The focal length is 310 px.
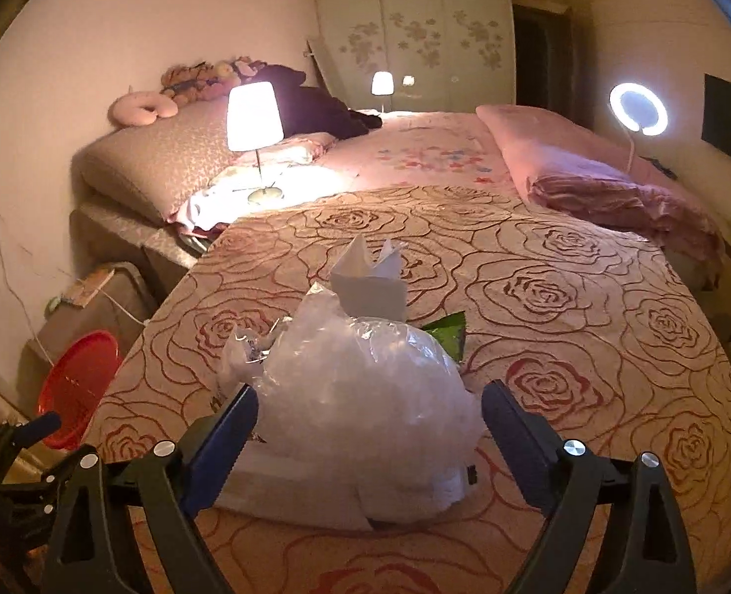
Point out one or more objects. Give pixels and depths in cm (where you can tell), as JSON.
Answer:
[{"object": "rose-patterned bedspread", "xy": [570, 297], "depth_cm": 22.4}, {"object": "green wrapper", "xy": [447, 329], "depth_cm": 18.2}, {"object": "crumpled clear plastic bag", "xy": [362, 386]}, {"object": "white paper carton", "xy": [369, 289], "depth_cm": 17.2}]

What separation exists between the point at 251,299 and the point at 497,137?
123.7cm

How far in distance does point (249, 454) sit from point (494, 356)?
16.3cm

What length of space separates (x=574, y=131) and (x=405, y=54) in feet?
8.519

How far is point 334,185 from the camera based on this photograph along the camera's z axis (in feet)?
2.800

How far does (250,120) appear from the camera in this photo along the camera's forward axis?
687 mm

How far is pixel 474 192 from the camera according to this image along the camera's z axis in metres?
0.426

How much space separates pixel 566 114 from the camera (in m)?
2.526

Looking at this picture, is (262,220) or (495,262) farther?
(262,220)

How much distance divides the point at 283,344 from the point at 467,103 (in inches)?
146.42

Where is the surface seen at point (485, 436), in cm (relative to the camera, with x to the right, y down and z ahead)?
(6.8, 7.9, 15.0)

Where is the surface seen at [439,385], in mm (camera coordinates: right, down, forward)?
(26, 31, 103)

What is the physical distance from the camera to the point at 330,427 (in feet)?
0.336

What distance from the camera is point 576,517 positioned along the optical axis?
39mm

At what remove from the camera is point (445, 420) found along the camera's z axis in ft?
0.336

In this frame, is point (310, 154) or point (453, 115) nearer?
point (310, 154)

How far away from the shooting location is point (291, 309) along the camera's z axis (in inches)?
9.55

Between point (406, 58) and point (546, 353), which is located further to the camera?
point (406, 58)
